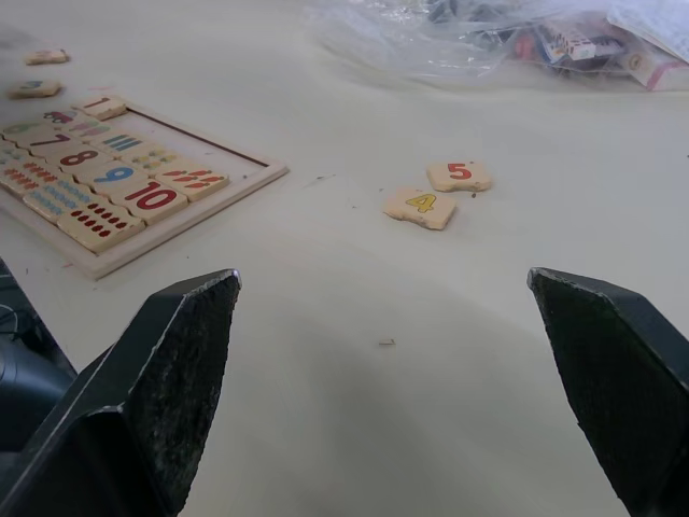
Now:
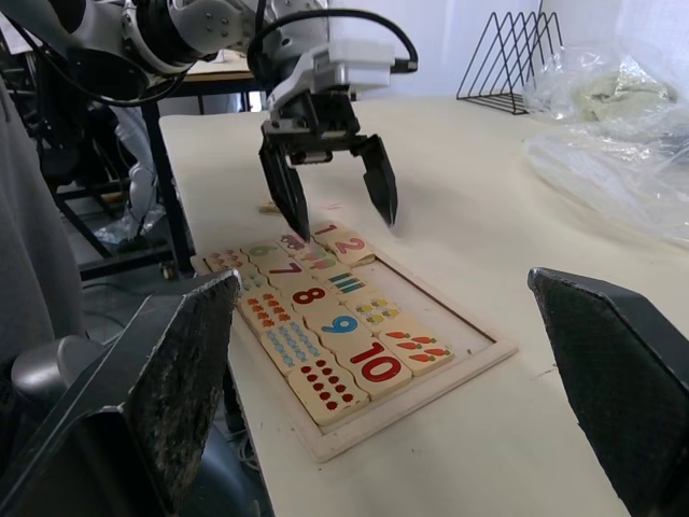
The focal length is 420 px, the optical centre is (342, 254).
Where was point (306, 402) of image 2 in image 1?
[77, 236]
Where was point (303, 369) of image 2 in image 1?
[73, 214]
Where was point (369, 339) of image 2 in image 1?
[146, 181]
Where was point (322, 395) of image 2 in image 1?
[94, 228]
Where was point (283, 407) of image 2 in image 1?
[54, 247]
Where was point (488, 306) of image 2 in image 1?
[265, 143]
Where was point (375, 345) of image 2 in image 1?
[151, 184]
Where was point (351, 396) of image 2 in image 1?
[125, 223]
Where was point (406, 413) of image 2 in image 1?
[182, 227]
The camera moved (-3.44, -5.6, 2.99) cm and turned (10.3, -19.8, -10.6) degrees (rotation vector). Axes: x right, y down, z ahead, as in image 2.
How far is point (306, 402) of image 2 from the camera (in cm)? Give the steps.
In image 1: (77, 236)
Lens distortion: small
With the camera's turn undone = (77, 236) rotated by (-10.3, 19.8, 10.6) degrees = (249, 280)
Disparity in y = 280 − 402 = -122 px
Pixels from centre = 280 − 254 = 26 px
Depth = (focal length × move down − pixels from centre × move ahead) ÷ disparity = (420 × (-5.6) − 26 × 2.99) ÷ (-122) = (-2352 − 77.74) ÷ (-122) = -2429.74 ÷ (-122) = 19.9 cm
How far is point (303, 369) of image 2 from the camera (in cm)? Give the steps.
In image 1: (73, 214)
Lens distortion: small
With the camera's turn undone = (73, 214) rotated by (-10.3, 19.8, 10.6) degrees = (251, 261)
Disparity in y = 261 − 369 = -108 px
Pixels from centre = 261 − 254 = 7 px
Depth = (focal length × move down − pixels from centre × move ahead) ÷ disparity = (420 × (-5.6) − 7 × 2.99) ÷ (-108) = (-2352 − 20.93) ÷ (-108) = -2372.93 ÷ (-108) = 22.0 cm
